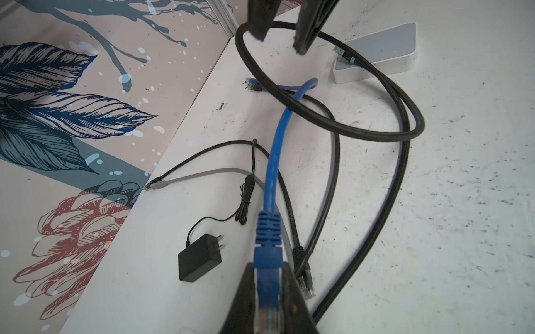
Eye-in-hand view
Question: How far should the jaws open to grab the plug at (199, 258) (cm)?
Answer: 4.1

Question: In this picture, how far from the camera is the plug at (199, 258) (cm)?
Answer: 23.6

